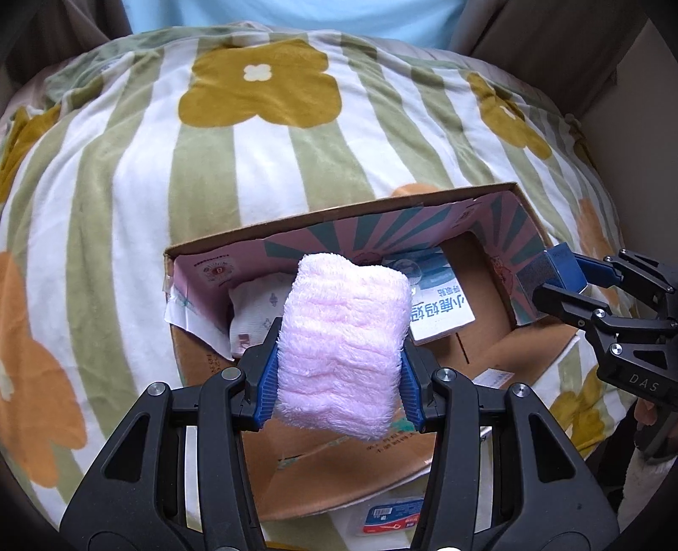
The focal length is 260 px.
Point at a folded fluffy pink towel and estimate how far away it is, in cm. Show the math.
Position in the image: (343, 343)
Opposite edges: (278, 338), (401, 353)
Apparent size = sqrt((401 - 278)^2 + (353 - 338)^2) = 124 px
Actual size: about 4.6 cm
Depth = focal length * actual size / apparent size = 260 * 4.6 / 124 = 9.6 cm
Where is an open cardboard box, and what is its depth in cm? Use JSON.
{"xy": [339, 221], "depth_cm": 17.0}
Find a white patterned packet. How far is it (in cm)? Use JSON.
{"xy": [254, 310], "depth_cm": 18.2}
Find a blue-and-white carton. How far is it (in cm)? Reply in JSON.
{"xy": [441, 297], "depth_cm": 22.1}
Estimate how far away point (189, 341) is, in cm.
12.6
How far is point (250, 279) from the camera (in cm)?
19.4
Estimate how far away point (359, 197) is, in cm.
26.3
